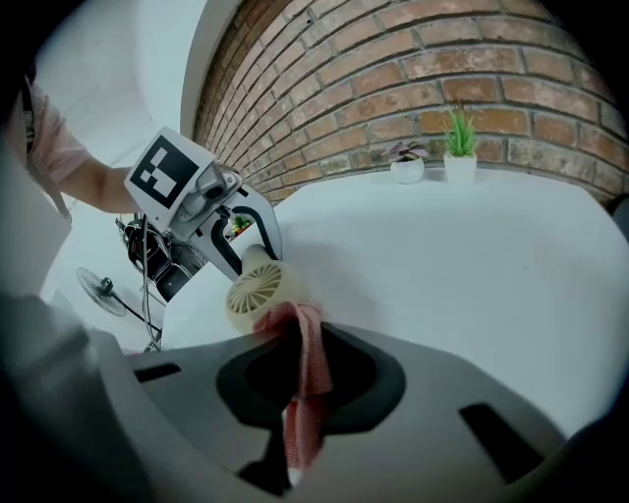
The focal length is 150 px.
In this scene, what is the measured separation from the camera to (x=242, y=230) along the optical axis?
4.153 ft

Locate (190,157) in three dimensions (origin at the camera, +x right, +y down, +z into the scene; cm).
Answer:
(-11.5, -8.5, 10.2)

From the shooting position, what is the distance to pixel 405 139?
25.0cm

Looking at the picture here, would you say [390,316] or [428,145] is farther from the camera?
[428,145]

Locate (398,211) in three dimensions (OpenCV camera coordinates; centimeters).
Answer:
(11.9, -5.1, 18.9)

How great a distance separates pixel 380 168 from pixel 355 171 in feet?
0.247

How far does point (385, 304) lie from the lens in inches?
4.27

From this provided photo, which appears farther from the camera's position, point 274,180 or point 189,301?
point 274,180

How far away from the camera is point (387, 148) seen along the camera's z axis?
0.290 meters

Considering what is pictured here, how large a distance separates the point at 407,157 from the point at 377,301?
0.753 ft

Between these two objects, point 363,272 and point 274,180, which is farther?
point 274,180

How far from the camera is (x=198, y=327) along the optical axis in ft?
0.578

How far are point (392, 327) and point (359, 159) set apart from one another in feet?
1.316

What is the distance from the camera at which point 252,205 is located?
0.547 feet

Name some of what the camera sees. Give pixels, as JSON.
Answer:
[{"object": "pink cloth", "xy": [307, 355]}]

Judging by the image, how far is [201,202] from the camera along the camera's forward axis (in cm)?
13.3

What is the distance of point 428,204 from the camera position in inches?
6.74

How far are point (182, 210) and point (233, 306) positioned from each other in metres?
0.117
